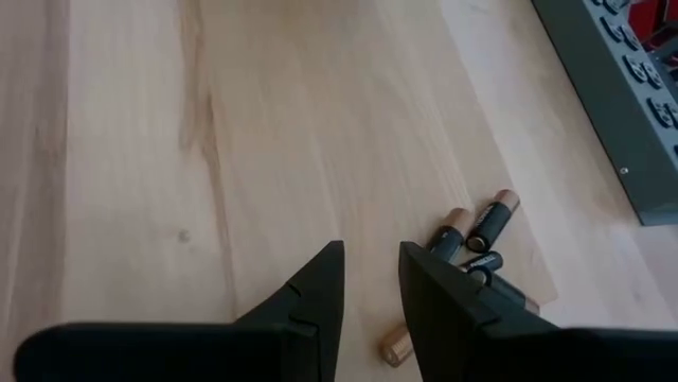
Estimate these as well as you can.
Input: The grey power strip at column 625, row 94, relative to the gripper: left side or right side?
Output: right
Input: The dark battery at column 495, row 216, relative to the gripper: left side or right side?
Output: right
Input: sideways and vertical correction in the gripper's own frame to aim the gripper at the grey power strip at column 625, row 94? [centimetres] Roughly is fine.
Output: right 25 cm / up 3 cm
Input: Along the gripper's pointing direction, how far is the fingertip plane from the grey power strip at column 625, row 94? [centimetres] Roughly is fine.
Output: approximately 23 cm
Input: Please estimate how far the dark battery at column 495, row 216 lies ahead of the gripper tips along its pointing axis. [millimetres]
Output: approximately 72 mm
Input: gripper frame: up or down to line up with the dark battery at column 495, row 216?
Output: down
